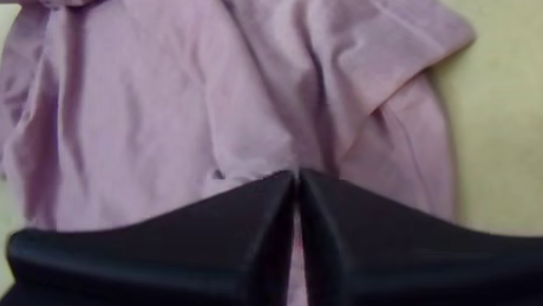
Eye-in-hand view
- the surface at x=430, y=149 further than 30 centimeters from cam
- No
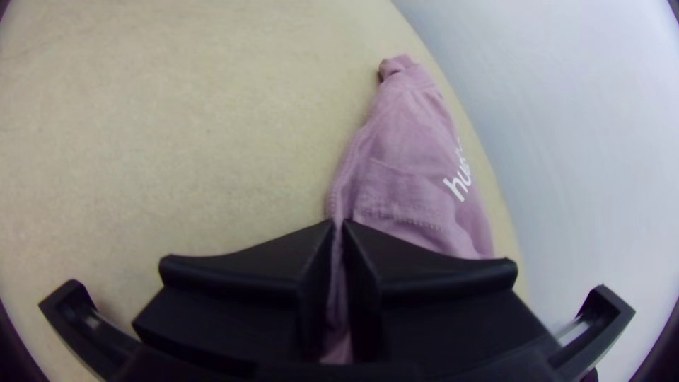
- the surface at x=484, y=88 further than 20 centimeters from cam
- Yes
